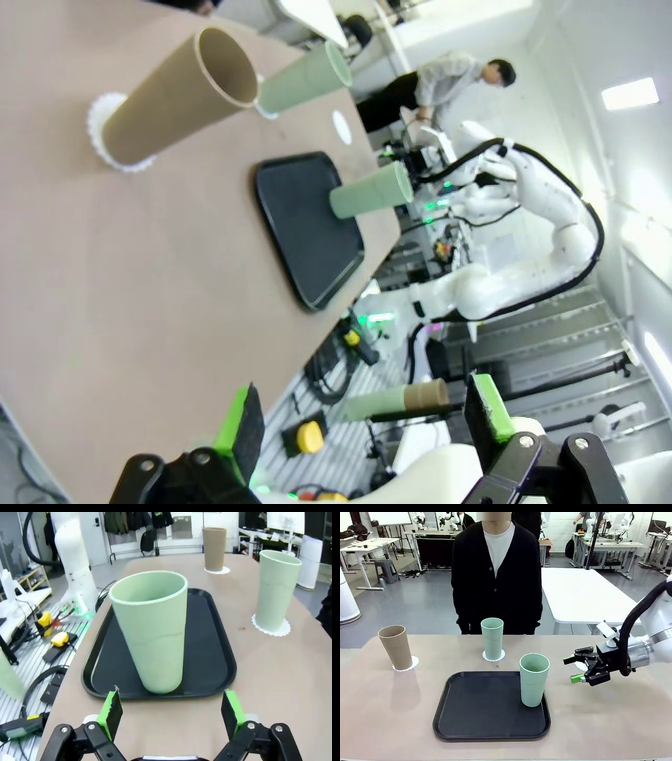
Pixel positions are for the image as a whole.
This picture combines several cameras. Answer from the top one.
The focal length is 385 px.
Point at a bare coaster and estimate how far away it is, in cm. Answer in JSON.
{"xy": [343, 126], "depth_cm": 103.0}
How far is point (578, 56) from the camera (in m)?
2.890
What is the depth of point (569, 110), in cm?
370.9
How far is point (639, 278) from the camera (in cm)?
319.1
